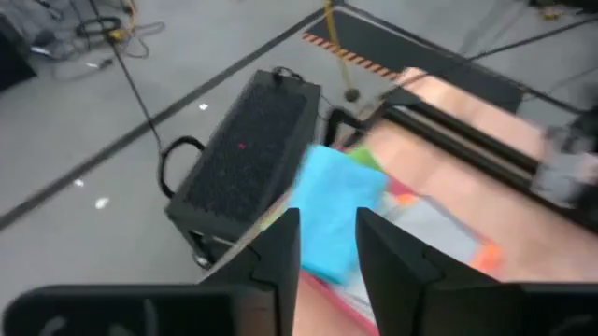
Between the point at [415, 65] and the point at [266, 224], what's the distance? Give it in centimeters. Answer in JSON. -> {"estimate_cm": 196.9}
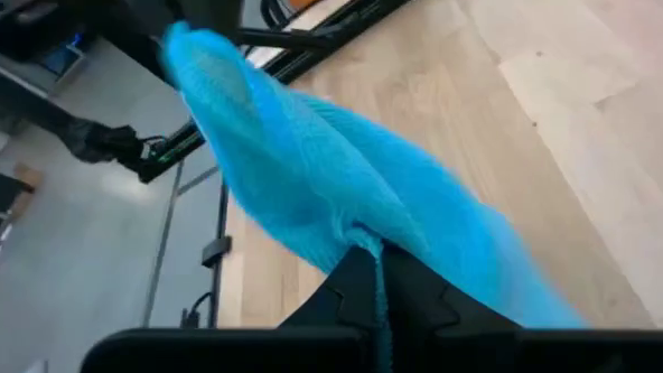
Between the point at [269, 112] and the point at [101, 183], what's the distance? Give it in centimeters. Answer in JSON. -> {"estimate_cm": 433.7}
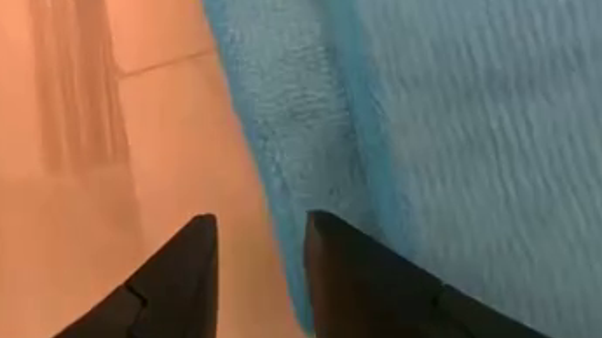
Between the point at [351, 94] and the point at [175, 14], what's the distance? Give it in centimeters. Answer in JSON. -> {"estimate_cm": 4.7}
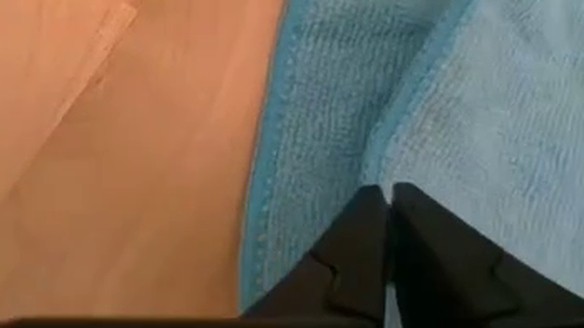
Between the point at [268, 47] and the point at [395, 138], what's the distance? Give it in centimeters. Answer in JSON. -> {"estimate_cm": 3.9}
